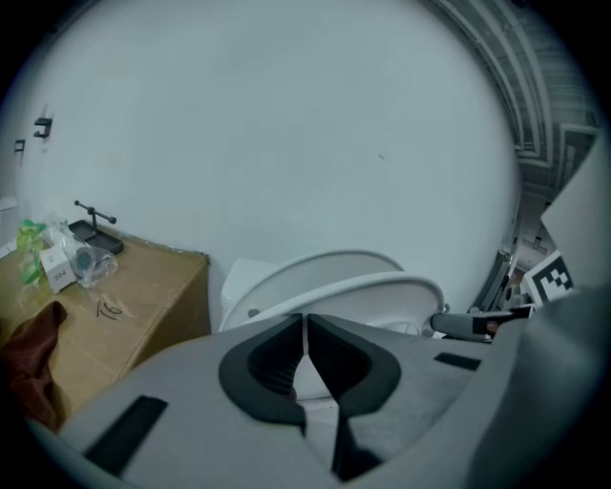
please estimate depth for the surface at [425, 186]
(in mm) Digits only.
394
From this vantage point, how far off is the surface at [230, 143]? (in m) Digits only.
0.264
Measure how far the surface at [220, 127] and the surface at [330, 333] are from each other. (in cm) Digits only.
41.4
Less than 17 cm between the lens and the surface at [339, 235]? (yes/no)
No
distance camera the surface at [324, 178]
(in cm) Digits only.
33.4
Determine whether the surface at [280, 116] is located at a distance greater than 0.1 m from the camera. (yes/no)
Yes
